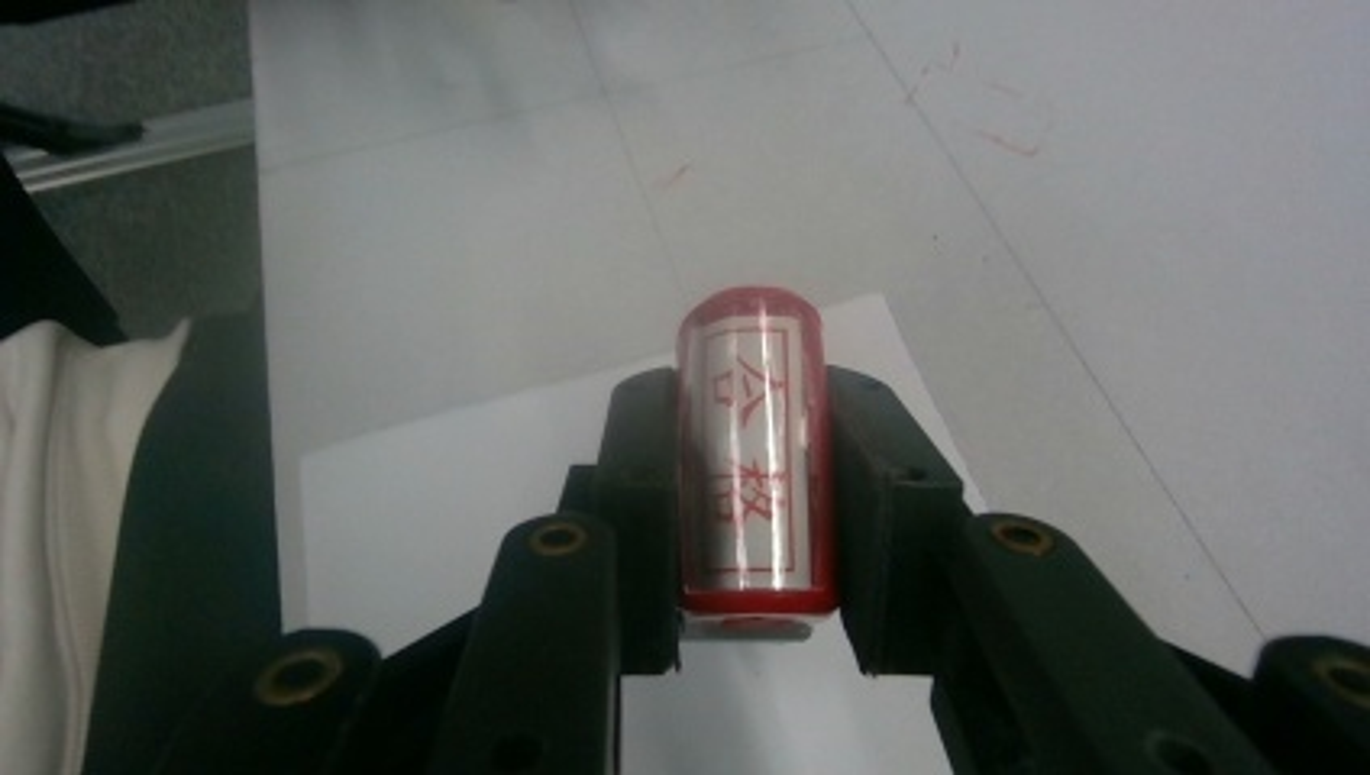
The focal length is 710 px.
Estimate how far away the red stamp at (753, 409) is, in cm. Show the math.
True span ~ 4.2 cm
Opposite edges: (750, 288), (760, 614)
Apparent span = sqrt((760 - 750)**2 + (614 - 288)**2) = 326 px
Depth = focal length * true span / apparent span = 710 * 4.2 / 326 = 9.1 cm
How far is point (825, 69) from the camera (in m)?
0.23
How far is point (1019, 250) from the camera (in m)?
0.19
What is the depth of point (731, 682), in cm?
14.2
